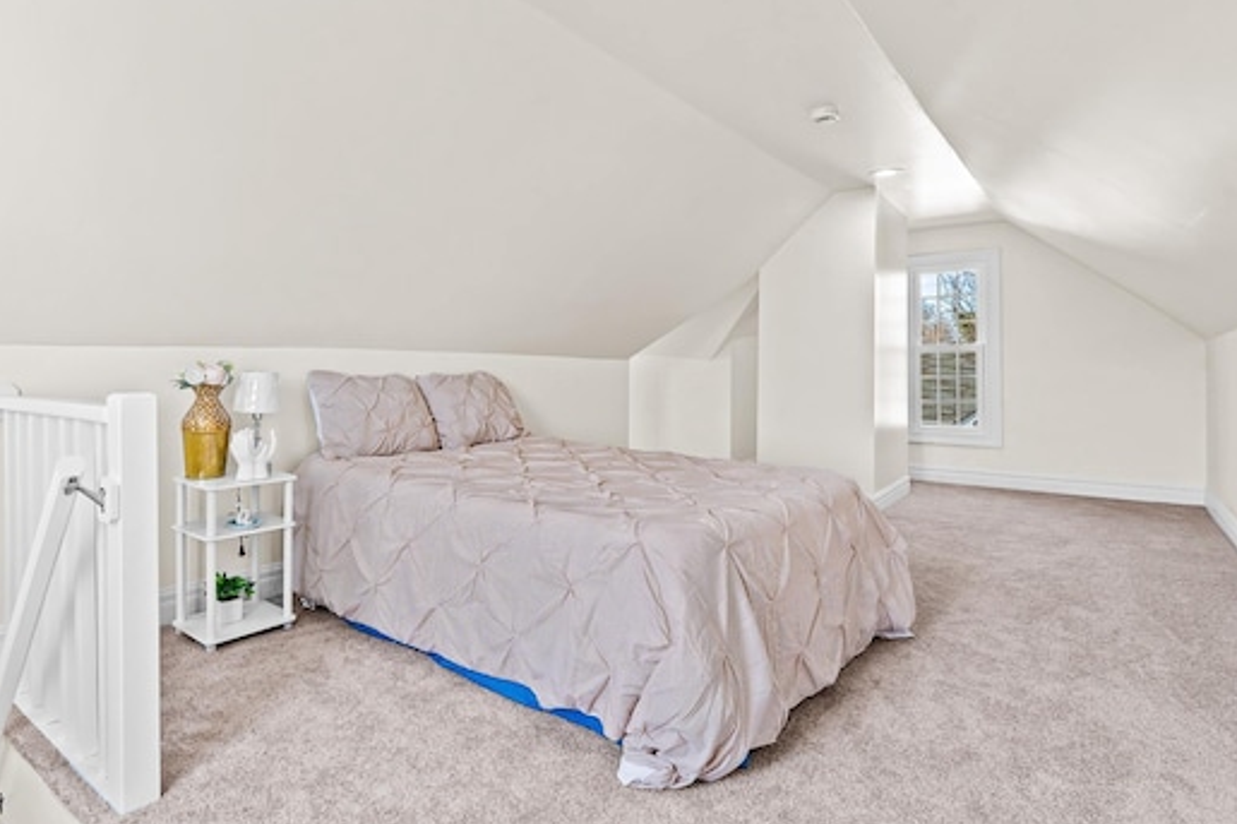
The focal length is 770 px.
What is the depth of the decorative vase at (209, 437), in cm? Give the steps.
Edge pixels: (206, 383), (206, 479)
Real size ≈ 34.2 cm
Apparent size = 479 − 383 = 96 px
Distance = focal length × real size / apparent size = 770 × 34.2 / 96 = 274.3 cm
